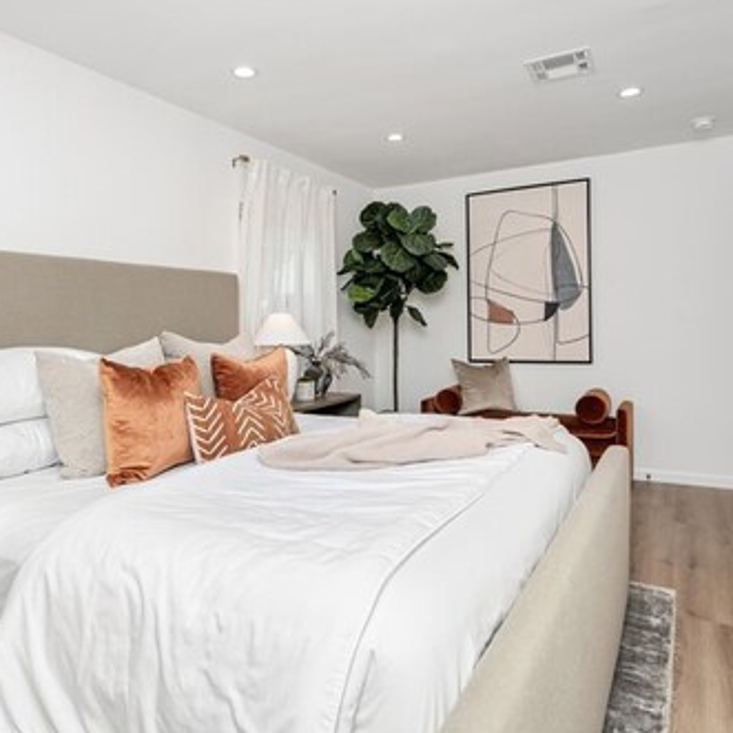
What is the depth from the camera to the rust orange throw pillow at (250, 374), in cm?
274.4
